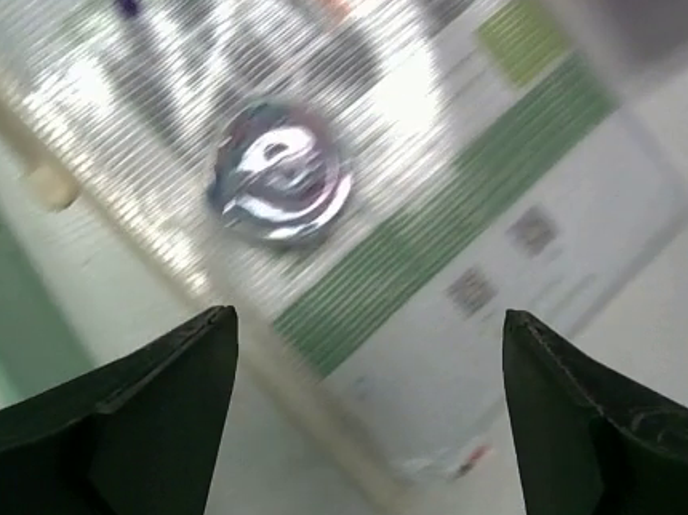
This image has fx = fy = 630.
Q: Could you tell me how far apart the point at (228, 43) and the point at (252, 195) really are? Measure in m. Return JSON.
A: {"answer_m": 0.085}
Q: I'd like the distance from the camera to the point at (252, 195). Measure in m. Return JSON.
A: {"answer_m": 0.249}
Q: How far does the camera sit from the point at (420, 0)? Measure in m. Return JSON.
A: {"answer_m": 0.305}
